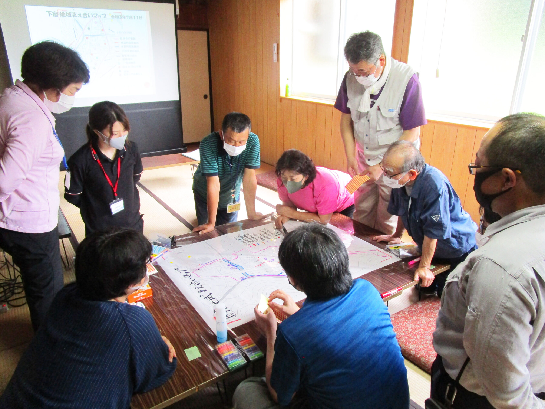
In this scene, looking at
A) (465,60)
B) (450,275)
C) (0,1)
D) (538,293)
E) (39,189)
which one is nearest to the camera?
(538,293)

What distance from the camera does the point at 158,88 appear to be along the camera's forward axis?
5.04 m

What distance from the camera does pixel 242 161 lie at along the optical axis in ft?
7.15

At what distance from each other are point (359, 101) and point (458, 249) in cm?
105

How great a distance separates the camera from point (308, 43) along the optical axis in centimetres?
448

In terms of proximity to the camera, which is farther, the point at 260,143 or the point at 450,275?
the point at 260,143

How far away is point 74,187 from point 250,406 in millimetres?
1277

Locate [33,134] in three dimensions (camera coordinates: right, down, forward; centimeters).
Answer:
(-89, -26, 133)

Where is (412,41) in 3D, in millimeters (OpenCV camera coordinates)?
(1200, -1398, 3094)

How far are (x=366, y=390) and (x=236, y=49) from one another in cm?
559

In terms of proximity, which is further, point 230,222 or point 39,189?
point 230,222

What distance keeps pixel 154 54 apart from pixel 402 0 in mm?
3240

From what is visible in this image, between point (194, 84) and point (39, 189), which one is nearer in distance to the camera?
point (39, 189)

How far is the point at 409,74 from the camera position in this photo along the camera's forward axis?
2.02m

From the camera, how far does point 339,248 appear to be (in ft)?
3.23

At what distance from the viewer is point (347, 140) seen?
7.80 ft

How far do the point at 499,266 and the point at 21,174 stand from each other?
152 centimetres

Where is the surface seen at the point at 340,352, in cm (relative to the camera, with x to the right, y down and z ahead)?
(17, 36, 88)

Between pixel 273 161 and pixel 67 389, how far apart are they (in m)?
4.54

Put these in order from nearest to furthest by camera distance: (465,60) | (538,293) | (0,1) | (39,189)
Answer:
1. (538,293)
2. (39,189)
3. (465,60)
4. (0,1)

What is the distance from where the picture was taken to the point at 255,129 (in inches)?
219

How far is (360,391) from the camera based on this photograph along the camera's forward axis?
2.92 ft

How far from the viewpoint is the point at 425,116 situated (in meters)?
2.07
